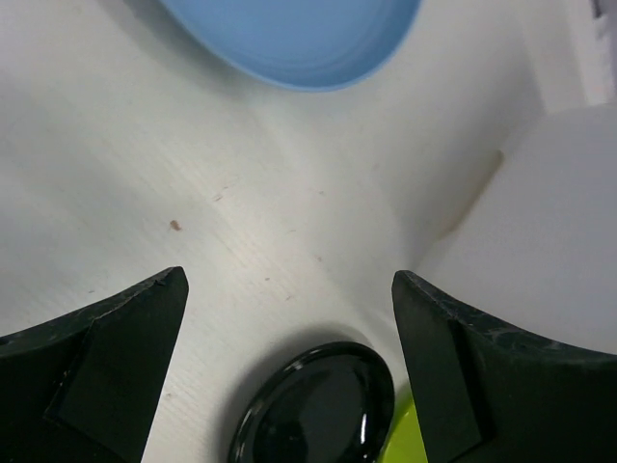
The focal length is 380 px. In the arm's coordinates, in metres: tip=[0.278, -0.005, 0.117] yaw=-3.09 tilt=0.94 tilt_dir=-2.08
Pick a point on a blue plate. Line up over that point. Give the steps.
Blue plate: at (289, 39)
Going straight down, the gripper lands at: (200, 246)
Offset right in the image ≈ 0.055 m
Offset up in the image ≈ 0.124 m
Image right, in the arm's axes = (cos(yaw), sin(yaw)) = (cos(-3.09), sin(-3.09)) = (-0.999, -0.052)
Image up, in the arm's axes = (-sin(yaw), cos(yaw)) = (0.052, -0.999)
Move = offset right * image right + offset up * image up = 0.055 * (-0.999, -0.052) + 0.124 * (0.052, -0.999) = (-0.048, -0.127) m
Target = tip + move = (0.278, -0.005) + (-0.048, -0.127) = (0.230, -0.132) m
Distance to move = sqrt((-0.048)^2 + (-0.127)^2) = 0.136 m
Lined up already (within 0.02 m)? 0.136 >= 0.02, so no
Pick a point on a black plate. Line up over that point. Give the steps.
Black plate: at (313, 410)
Going straight down, the gripper lands at: (200, 246)
Offset right in the image ≈ 0.084 m
Offset up in the image ≈ -0.136 m
Image right, in the arm's axes = (cos(yaw), sin(yaw)) = (cos(-3.09), sin(-3.09)) = (-0.999, -0.052)
Image up, in the arm's axes = (-sin(yaw), cos(yaw)) = (0.052, -0.999)
Move = offset right * image right + offset up * image up = 0.084 * (-0.999, -0.052) + (-0.136) * (0.052, -0.999) = (-0.091, 0.131) m
Target = tip + move = (0.278, -0.005) + (-0.091, 0.131) = (0.187, 0.126) m
Distance to move = sqrt((-0.091)^2 + 0.131^2) = 0.160 m
Lined up already (within 0.02 m)? 0.160 >= 0.02, so no
